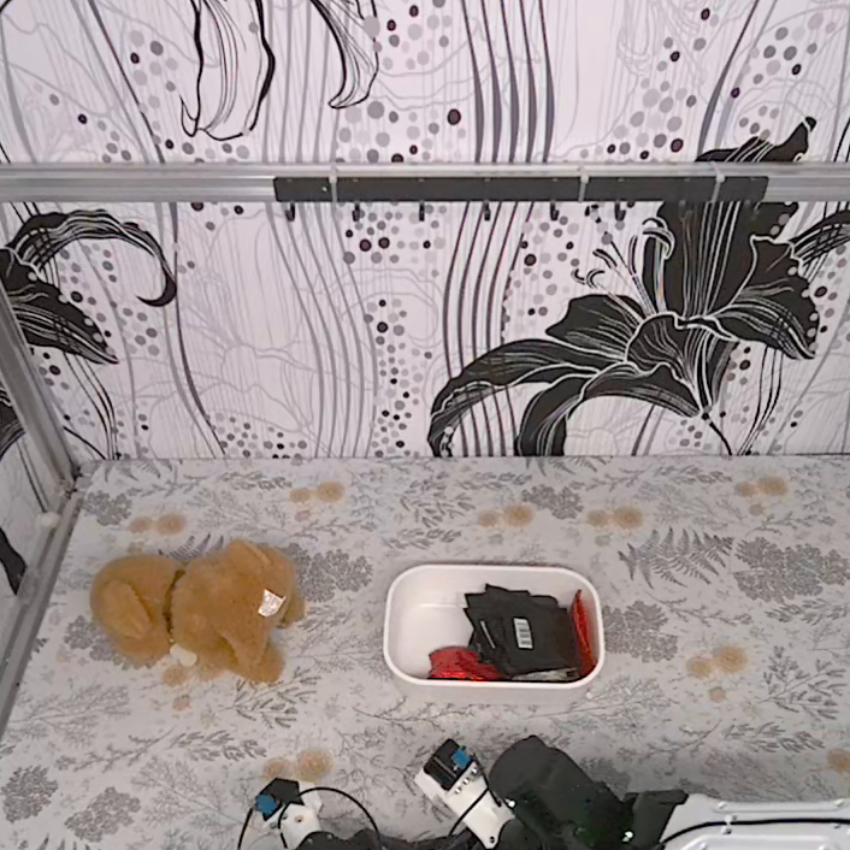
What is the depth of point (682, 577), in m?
1.117
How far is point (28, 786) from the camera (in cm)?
94.1
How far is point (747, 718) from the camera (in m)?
0.986
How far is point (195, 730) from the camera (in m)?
0.981
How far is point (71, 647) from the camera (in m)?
1.052
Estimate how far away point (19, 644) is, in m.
1.102
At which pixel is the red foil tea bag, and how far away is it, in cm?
(444, 661), 100.2 cm
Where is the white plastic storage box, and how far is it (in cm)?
(423, 604), 106.7 cm
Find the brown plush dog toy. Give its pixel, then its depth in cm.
(230, 609), 94.3 cm
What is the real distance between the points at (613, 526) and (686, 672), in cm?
23.4
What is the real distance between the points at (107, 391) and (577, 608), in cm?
68.1
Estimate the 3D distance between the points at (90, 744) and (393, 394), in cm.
57.6
